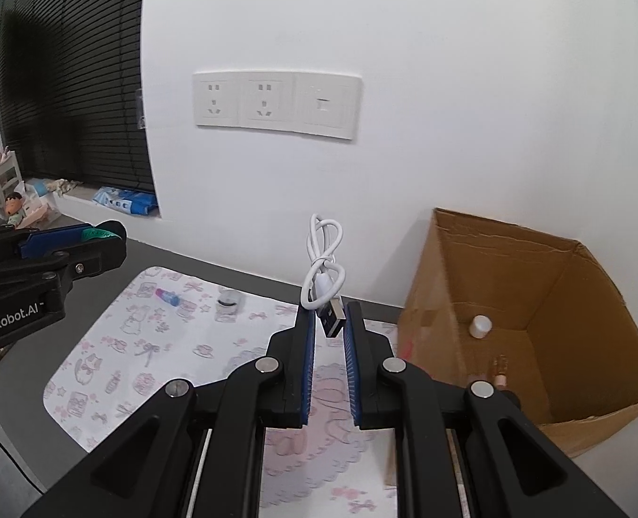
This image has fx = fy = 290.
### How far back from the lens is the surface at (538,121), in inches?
Roughly 11 inches

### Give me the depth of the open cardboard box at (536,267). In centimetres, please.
Roughly 37 centimetres

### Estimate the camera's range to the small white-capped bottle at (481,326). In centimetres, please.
Roughly 43 centimetres

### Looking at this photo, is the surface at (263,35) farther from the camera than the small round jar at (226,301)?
Nope

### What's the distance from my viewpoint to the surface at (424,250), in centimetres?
Roughly 37 centimetres

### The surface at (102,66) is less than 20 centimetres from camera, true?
Nope

